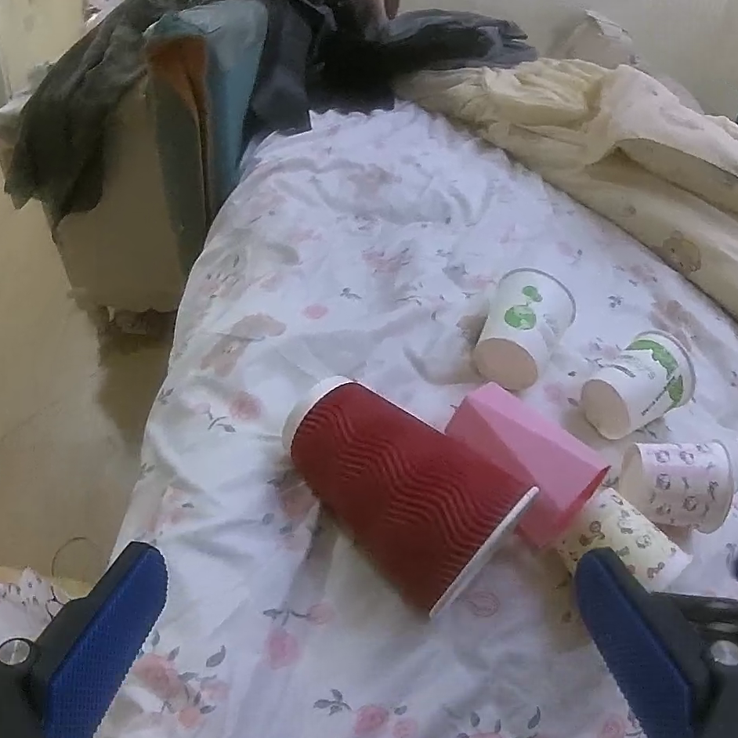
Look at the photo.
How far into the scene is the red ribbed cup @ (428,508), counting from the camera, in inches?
8.6 in.
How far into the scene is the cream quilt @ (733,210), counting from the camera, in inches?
18.9 in.
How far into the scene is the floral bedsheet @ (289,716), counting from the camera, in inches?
7.8 in.
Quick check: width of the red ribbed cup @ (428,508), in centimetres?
7.1 cm.
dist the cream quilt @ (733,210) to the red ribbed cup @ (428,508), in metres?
0.629 m.
